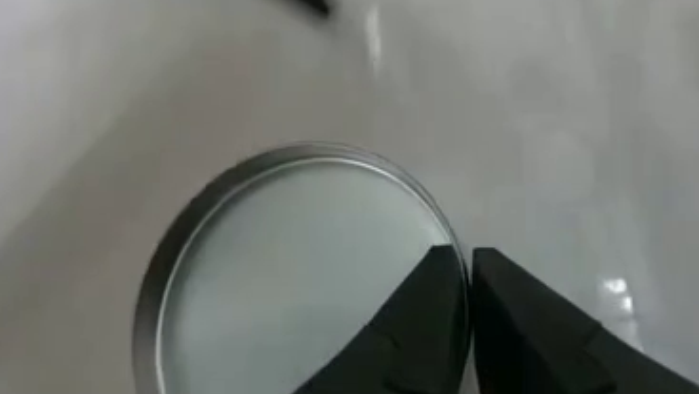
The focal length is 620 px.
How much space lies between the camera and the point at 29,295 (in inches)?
10.66

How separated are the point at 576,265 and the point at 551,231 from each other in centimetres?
1.4

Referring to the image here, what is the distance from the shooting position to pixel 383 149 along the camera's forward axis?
23.5 centimetres

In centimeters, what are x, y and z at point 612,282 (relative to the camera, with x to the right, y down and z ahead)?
(8.5, 2.8, 19.3)

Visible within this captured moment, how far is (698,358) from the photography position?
0.18m

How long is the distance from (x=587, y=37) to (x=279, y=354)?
169mm

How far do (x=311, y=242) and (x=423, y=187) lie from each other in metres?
0.11

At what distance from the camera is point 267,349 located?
0.12 meters

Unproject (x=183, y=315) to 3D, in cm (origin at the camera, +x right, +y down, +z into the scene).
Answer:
(-3.2, 2.3, 12.6)

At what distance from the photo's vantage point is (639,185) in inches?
7.80

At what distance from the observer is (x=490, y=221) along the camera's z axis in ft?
0.70

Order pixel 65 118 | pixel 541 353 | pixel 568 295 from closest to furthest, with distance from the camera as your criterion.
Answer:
pixel 541 353 < pixel 568 295 < pixel 65 118

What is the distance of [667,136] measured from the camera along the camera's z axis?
200mm

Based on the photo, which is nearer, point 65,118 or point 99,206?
point 99,206

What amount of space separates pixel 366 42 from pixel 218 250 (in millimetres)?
150

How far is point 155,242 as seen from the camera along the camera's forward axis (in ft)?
0.85

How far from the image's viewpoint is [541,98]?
21.9 cm

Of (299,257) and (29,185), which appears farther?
(29,185)

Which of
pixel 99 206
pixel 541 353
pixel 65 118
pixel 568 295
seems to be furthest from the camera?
pixel 65 118

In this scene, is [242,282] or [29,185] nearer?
[242,282]

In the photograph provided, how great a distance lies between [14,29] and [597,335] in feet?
1.12

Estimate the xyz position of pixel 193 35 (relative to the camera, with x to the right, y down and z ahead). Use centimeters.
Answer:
(-7.1, -7.4, 28.6)

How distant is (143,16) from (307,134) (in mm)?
114
